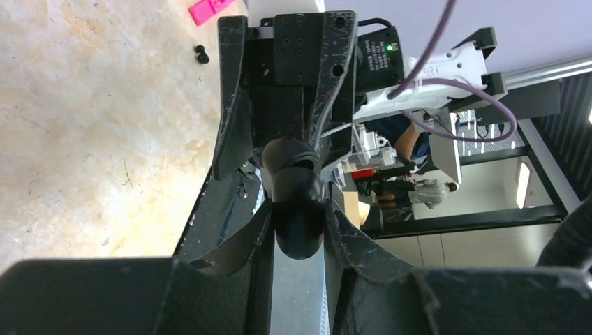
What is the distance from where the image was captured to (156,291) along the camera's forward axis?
0.103 ft

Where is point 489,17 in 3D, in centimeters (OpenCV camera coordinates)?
(40.5, -32.2, 64.2)

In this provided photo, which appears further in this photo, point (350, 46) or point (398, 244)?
point (398, 244)

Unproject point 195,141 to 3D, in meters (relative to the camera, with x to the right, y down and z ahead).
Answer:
(-0.144, -0.036, 0.411)

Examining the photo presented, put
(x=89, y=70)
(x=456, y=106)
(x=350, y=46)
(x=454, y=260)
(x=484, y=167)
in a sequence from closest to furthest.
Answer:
(x=350, y=46), (x=89, y=70), (x=456, y=106), (x=454, y=260), (x=484, y=167)

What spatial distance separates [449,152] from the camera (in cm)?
107.6

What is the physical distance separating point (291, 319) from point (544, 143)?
5.15m

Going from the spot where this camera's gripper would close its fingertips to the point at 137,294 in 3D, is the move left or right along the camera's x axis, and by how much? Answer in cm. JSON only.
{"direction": "left", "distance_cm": 1.7}

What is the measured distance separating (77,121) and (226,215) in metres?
0.23

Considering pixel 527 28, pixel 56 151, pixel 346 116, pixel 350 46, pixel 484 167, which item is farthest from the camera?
pixel 484 167

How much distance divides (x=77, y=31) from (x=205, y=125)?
186 mm

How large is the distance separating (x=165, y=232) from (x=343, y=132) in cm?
23.5

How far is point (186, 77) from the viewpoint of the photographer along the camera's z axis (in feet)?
1.37

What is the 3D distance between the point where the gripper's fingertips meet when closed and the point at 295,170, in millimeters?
30

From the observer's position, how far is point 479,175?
4.48 metres

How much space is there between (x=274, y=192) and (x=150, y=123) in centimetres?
27.7

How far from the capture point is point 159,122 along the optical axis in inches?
14.05

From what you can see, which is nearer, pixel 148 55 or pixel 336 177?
pixel 148 55

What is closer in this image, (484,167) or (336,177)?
(336,177)

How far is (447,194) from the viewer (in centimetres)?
448.2

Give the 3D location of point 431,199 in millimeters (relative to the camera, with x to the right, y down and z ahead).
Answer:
(1915, 477, 4425)

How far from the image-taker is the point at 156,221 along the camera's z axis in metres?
0.33

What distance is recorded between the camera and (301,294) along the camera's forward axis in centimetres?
62.4

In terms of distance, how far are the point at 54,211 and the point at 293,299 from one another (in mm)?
454

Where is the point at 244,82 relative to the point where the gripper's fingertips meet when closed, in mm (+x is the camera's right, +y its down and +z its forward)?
(-40, -80, 67)

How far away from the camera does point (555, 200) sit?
392.9cm

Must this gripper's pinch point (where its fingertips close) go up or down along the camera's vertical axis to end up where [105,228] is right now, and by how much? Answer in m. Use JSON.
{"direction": "down", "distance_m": 0.037}
